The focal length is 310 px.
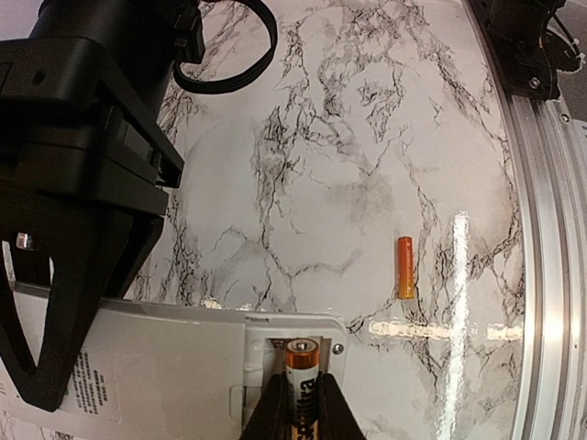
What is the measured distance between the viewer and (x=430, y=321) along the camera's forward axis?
194mm

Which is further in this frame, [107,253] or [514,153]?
[514,153]

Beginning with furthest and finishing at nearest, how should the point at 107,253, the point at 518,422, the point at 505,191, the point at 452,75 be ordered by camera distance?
1. the point at 452,75
2. the point at 505,191
3. the point at 518,422
4. the point at 107,253

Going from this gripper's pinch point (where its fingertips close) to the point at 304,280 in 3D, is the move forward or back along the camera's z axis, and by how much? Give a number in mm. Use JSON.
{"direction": "forward", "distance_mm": 127}

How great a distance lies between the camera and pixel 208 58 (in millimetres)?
323

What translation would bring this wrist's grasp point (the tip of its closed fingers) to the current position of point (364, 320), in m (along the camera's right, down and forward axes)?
(0.044, 0.012, 0.111)

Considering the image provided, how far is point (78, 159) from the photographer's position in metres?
0.05

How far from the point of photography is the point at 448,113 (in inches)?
9.55

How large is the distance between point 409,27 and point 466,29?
7.1cm

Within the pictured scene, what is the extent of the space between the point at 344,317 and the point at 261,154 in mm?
151

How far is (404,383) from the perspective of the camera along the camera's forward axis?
18.4cm

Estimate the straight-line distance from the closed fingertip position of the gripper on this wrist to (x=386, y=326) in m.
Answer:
0.12

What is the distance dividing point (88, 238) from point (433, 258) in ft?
0.68

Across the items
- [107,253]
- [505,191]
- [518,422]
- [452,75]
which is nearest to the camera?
[107,253]

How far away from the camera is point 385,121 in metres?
0.25

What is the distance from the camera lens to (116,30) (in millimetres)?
61

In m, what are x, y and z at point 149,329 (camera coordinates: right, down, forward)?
(-0.043, 0.029, 0.078)

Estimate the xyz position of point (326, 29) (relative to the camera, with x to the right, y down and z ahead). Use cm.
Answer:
(3.2, -22.4, 30.4)

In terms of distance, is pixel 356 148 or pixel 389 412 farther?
pixel 356 148

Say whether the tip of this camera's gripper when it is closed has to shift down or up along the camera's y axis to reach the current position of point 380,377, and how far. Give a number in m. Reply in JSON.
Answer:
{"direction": "down", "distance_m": 0.050}

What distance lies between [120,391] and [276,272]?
0.16 meters

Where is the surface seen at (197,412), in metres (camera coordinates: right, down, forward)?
(-0.032, 0.059, 0.082)

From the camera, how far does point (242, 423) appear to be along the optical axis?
8.4 cm

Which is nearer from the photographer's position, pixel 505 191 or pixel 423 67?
pixel 505 191

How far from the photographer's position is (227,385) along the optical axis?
0.08 m

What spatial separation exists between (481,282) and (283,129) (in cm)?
20.5

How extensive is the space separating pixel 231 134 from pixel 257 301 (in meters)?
0.15
